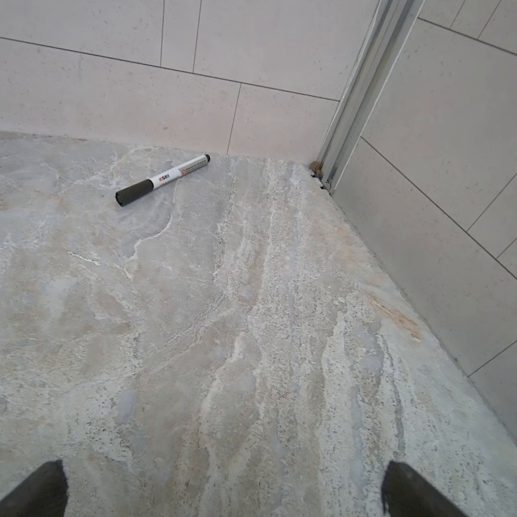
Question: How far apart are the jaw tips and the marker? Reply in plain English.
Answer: The straight-line distance between the gripper tips and the marker is 0.299 m.

